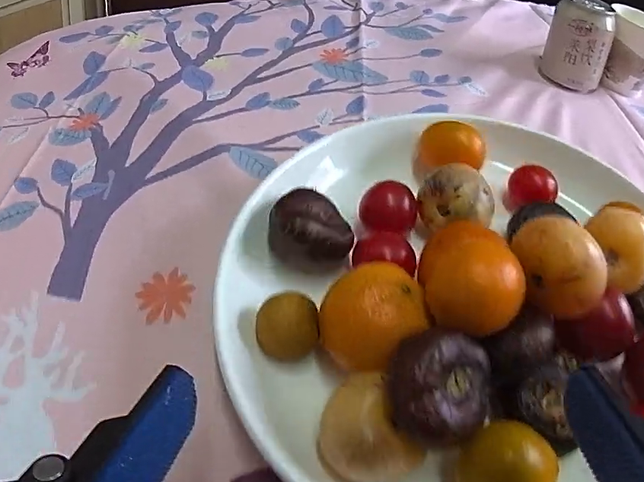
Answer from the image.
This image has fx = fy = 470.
**Which side of the frame, right or left, is free of the paper cup?**
Left.

**If they were matching objects, which would take up more pixels in this wrist-camera shot, the dark purple fruit located at (x=307, y=226) or the paper cup?**
The dark purple fruit.

**Would a block dropped immediately to the image-left of the small orange located at (x=451, y=144) crowd the space between the small orange located at (x=451, y=144) and the paper cup?**
No.

**If the paper cup and the dark purple fruit located at (x=307, y=226) were towed in a line straight toward the camera, would the dark purple fruit located at (x=307, y=226) be in front?**
Yes.

**In this frame rotated by 180 degrees, is the small orange located at (x=451, y=144) to the left or right of the dark purple fruit located at (x=307, y=226)?**
Left.

**Working up from the photo's lower edge, would the small orange located at (x=451, y=144) be met sooner than the paper cup?**
Yes.

